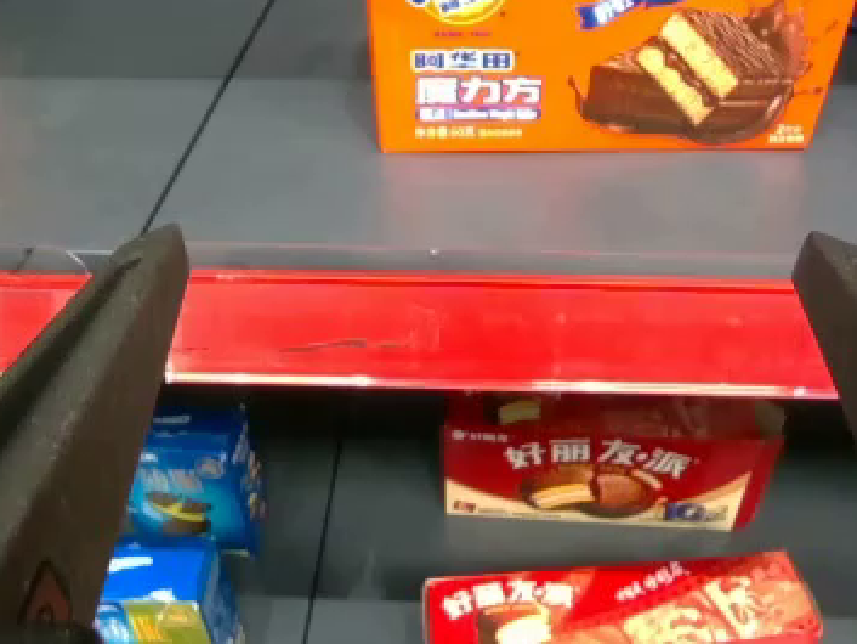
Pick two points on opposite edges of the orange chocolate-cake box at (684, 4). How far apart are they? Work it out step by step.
Physical span ≈ 17.0 cm
Opposite edges: (371, 8), (854, 3)
Apparent span = √((854 - 371)² + (8 - 3)²) = 483 px
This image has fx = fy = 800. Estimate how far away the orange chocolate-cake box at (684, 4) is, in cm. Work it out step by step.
Distance from the camera = focal length × physical span / apparent span = 800 × 17.0 / 483 = 28.2 cm
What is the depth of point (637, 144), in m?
0.314
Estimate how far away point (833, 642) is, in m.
0.581
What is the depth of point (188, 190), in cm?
29.9
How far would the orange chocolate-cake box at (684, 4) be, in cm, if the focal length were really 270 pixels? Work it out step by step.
Distance from the camera = focal length × physical span / apparent span = 270 × 17.0 / 483 = 9.5 cm
